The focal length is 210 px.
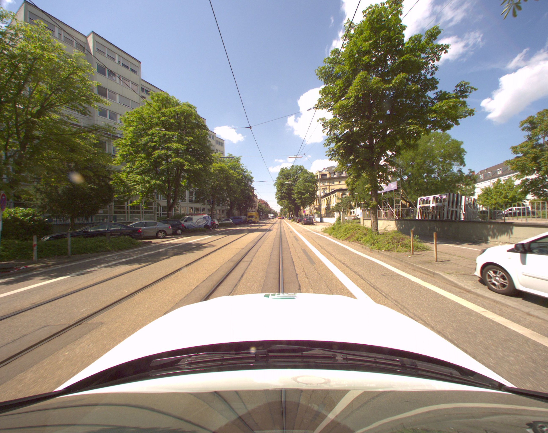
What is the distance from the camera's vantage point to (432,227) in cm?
1206

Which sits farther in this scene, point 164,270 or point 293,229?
point 293,229

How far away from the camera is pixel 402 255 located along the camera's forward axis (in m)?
7.43

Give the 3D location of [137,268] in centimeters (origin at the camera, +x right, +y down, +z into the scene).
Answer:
(-434, 164, 636)

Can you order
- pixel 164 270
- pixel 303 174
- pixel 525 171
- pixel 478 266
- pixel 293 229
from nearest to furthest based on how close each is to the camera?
pixel 478 266, pixel 164 270, pixel 293 229, pixel 525 171, pixel 303 174

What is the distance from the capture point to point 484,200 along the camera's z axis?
50.3 metres

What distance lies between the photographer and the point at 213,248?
33.7 feet

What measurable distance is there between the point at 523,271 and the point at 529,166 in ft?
124

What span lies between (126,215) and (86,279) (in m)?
25.6

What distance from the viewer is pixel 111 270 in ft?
20.3

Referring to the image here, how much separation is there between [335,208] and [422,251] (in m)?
39.4

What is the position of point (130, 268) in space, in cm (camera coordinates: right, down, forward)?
(-465, 166, 646)

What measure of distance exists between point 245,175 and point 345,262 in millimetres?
41692

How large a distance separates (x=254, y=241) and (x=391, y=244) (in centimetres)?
739

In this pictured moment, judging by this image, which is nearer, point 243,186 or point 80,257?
point 80,257

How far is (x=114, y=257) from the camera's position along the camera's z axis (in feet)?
28.4

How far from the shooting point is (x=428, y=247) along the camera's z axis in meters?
8.33

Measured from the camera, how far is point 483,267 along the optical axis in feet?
14.1

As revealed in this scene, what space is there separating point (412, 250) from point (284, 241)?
653 centimetres

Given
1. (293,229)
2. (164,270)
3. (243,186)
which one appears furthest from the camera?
(243,186)

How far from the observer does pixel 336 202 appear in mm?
47242

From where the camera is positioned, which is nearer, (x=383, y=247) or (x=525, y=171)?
(x=383, y=247)

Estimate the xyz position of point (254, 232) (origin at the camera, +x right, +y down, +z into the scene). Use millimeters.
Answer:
(-2351, 1669, 20633)
